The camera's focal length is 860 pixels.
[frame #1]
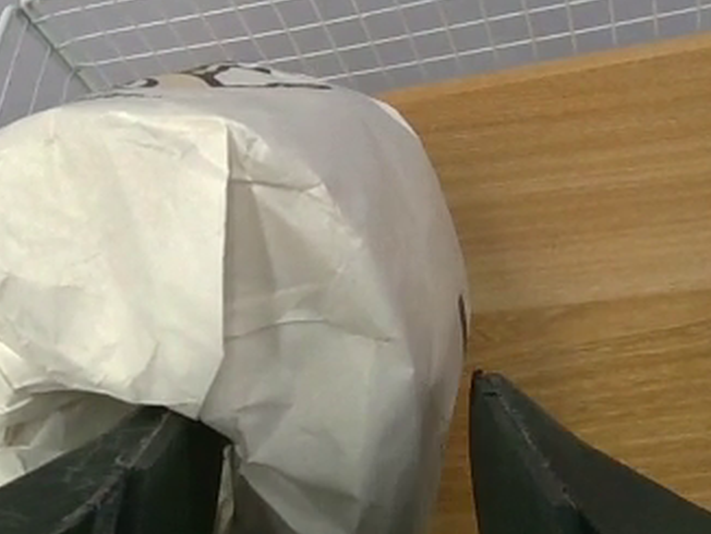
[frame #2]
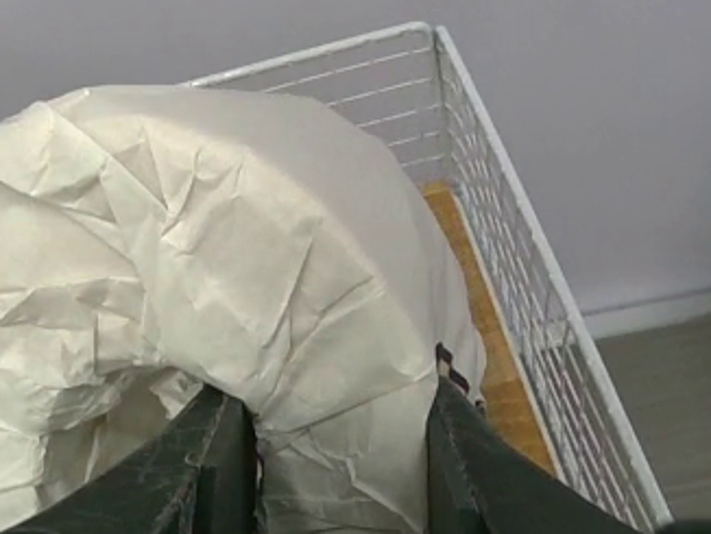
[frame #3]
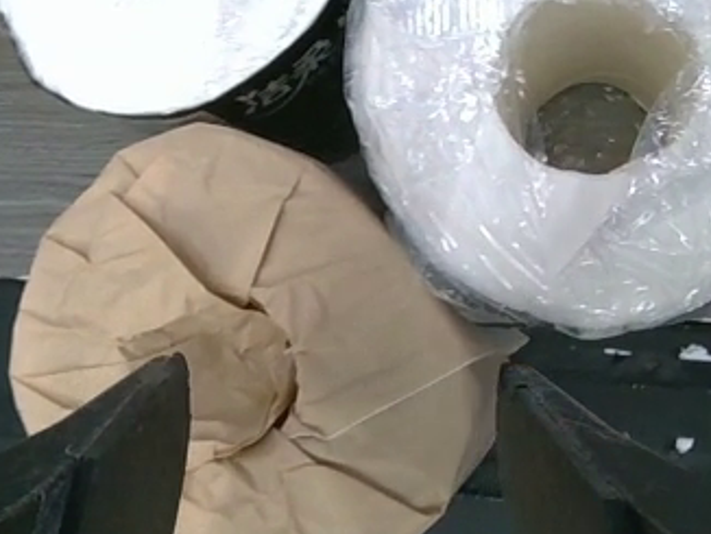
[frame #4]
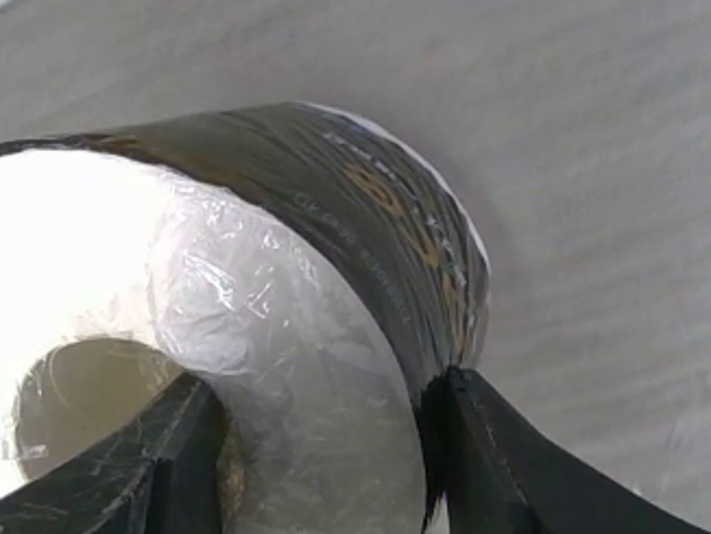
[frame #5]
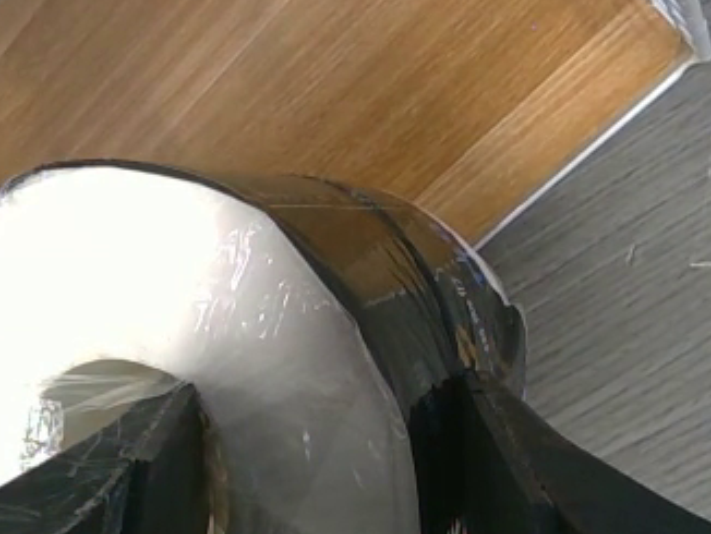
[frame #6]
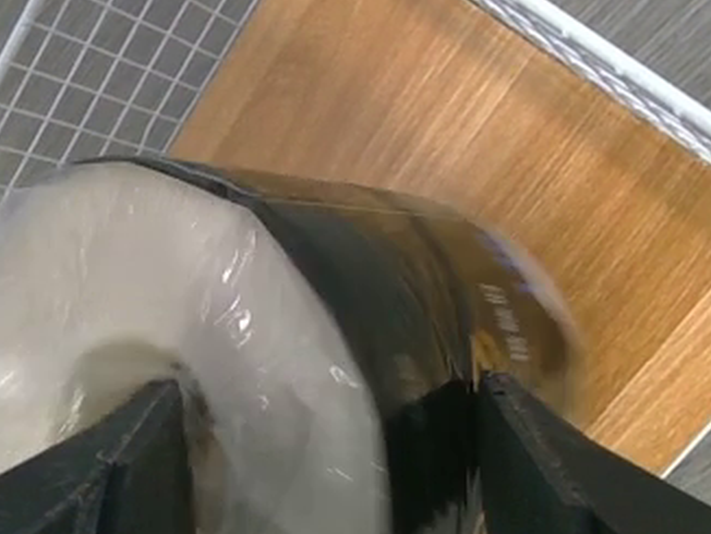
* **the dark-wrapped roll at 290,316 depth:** 0.118 m
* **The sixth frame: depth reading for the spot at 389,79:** 0.259 m
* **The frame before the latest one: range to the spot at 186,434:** 0.114 m
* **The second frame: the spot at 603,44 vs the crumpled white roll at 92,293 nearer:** the crumpled white roll at 92,293
